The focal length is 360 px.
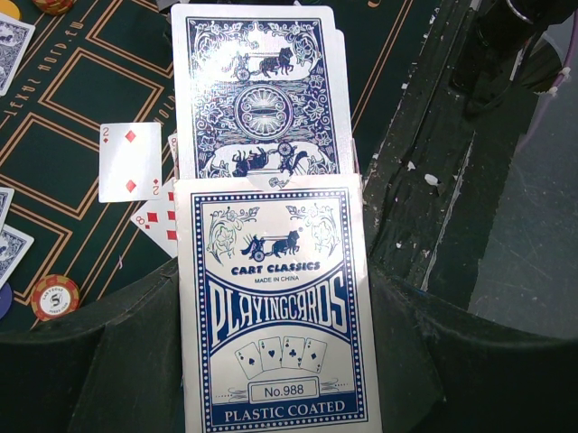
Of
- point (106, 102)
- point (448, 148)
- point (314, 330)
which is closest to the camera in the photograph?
point (314, 330)

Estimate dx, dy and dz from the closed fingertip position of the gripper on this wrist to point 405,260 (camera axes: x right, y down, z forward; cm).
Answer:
(13.8, 2.7, 24.1)

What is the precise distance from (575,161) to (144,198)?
0.523 metres

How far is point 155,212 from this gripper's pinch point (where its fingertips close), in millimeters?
251

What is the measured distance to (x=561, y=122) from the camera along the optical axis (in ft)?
1.491

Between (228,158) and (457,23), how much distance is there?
491 mm

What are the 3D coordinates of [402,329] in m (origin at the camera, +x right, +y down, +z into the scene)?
(0.031, 0.028, 0.090)

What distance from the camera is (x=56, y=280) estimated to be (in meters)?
0.324

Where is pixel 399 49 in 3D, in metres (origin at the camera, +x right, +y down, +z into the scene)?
(0.149, -0.217, 0.446)

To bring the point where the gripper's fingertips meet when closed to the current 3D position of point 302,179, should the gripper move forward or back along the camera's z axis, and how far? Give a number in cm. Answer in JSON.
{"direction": "back", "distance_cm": 2.5}

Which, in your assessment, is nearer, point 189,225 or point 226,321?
point 226,321

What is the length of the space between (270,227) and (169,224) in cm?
26.7

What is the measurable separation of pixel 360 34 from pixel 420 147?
16.2cm

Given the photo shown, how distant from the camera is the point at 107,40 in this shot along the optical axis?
0.400 meters

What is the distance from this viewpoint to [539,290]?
399 mm

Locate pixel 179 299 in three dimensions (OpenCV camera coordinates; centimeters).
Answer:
(-3.4, 2.6, 11.5)

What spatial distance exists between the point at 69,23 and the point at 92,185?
0.652 ft

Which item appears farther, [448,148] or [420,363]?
[448,148]

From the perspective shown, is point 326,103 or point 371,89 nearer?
point 326,103

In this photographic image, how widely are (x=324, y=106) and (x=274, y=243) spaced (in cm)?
5.5

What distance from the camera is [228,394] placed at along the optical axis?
0.058 metres

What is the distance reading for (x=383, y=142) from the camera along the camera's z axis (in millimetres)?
416

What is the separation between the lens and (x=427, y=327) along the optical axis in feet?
0.236

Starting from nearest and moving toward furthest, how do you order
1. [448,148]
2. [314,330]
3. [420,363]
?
[420,363] → [314,330] → [448,148]

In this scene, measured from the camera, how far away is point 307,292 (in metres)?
0.101

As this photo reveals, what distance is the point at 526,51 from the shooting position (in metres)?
0.476

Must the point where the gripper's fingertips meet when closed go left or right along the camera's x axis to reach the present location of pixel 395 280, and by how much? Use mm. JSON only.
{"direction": "right", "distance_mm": 38}
